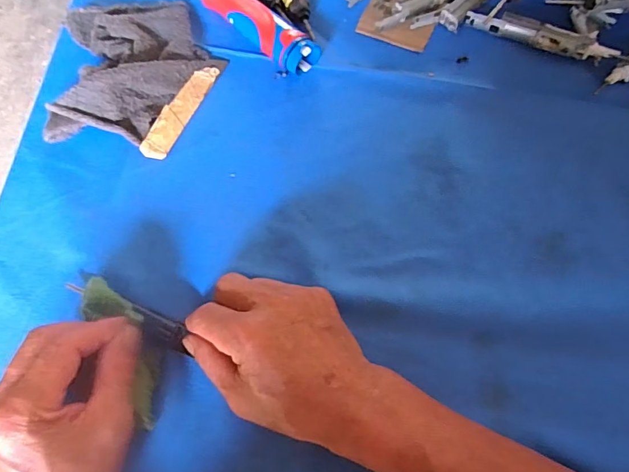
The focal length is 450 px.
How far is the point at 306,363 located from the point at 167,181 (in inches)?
7.90

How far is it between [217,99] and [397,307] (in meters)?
0.239

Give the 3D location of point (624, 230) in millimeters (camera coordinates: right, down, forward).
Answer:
(244, -4, 339)

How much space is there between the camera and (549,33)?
1.240 ft

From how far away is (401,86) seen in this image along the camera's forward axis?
0.392 m

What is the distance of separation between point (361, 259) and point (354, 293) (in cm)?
2.8

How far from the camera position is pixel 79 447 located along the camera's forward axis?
27.3 cm

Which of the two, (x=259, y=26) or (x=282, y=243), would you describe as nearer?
(x=282, y=243)

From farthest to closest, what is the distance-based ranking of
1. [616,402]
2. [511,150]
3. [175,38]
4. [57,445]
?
1. [175,38]
2. [511,150]
3. [616,402]
4. [57,445]

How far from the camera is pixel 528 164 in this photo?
0.369 metres

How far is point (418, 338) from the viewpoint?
1.067 feet

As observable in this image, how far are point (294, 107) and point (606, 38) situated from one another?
303mm

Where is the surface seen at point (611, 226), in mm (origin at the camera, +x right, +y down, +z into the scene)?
(235, -7, 343)

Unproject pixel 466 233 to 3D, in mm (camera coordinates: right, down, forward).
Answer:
(122, -2, 350)

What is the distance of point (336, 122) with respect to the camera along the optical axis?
0.390m

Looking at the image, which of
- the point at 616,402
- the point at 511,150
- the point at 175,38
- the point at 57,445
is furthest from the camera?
the point at 175,38

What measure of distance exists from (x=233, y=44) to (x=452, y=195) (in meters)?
0.242

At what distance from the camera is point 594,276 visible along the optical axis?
0.334 metres

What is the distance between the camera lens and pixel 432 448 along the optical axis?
261mm

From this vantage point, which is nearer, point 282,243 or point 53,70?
point 282,243

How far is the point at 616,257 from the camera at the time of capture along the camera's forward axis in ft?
1.100

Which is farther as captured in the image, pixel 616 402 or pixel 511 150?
pixel 511 150

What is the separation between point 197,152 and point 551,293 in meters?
0.308
